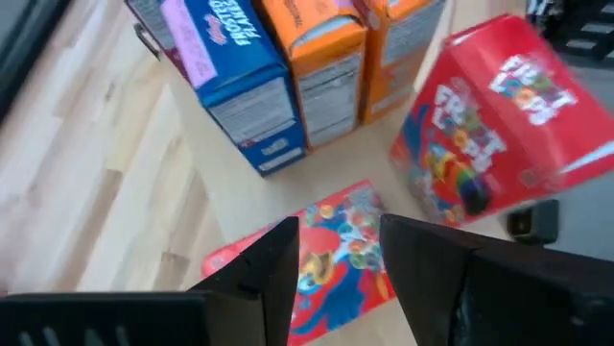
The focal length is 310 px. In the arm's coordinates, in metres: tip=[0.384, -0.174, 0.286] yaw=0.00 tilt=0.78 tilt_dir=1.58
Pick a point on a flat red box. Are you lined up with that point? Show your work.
Flat red box: at (321, 255)
Spot straight below the gripper: (327, 271)
Gap right in the picture ≈ -0.004 m
Gap up in the picture ≈ 0.011 m
Picture right, in the arm's axes = (cos(yaw), sin(yaw)) = (cos(0.00), sin(0.00)) = (1.000, 0.000)
Picture up, in the arm's axes = (-sin(yaw), cos(yaw)) = (0.000, 1.000)
Move = gap right · picture right + gap up · picture up = -0.004 · (1.000, 0.000) + 0.011 · (0.000, 1.000) = (-0.004, 0.011) m
New position = tip + move = (0.384, -0.174) + (-0.004, 0.011) = (0.380, -0.163) m
Distance to move = √((-0.004)² + 0.011²) = 0.012 m
Lined up (within 0.02 m)? 0.012 < 0.02, so yes
